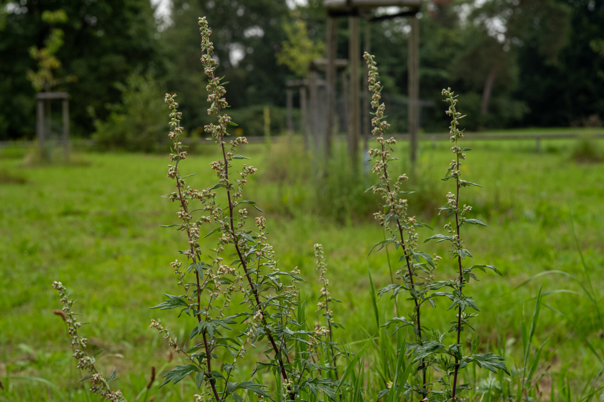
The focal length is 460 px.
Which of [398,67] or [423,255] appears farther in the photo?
[398,67]

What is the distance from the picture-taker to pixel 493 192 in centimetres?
546

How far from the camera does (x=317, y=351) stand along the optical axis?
1.34 meters

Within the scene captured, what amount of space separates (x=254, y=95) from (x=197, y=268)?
36.4 metres

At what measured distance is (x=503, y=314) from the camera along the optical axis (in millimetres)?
2580

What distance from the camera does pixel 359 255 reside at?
12.5 feet

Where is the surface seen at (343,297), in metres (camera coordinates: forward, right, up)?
(3.01, 0.27, -0.63)

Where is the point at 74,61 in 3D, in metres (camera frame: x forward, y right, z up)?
(24.30, -12.02, 7.39)

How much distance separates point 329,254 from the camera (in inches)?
154

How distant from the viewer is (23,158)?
15461mm

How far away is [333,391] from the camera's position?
3.07 ft

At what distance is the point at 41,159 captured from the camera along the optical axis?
12.5 meters

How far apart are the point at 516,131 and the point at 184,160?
26.5 meters

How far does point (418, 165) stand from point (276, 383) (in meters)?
4.27

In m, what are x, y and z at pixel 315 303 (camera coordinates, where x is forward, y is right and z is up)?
(2.93, 0.08, -0.65)

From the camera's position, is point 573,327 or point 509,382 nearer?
point 509,382

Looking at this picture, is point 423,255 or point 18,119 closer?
point 423,255

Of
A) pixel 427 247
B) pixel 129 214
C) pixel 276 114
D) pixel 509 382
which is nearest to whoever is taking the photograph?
pixel 509 382

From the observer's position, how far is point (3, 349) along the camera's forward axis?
181 centimetres

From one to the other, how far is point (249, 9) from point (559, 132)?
81.9ft

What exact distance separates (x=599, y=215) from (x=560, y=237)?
3.98 ft

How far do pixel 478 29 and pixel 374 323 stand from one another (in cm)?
3680

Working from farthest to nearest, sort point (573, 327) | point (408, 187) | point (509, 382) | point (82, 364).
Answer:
point (408, 187) → point (573, 327) → point (509, 382) → point (82, 364)
